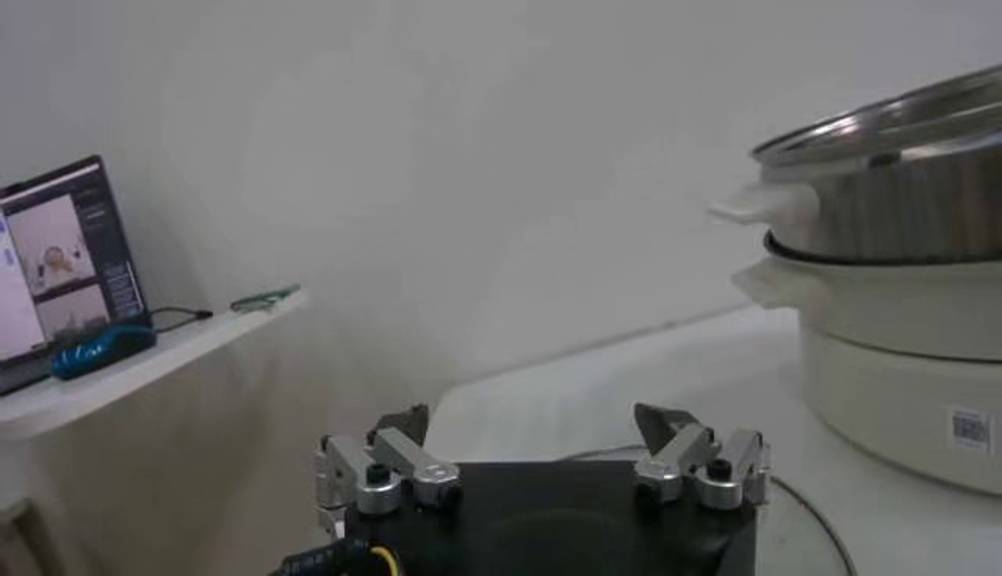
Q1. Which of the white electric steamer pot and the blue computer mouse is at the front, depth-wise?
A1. The white electric steamer pot

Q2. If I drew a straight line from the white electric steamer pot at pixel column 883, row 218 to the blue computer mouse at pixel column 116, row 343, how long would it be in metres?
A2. 0.615m

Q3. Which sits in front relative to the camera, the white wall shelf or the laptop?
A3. The white wall shelf

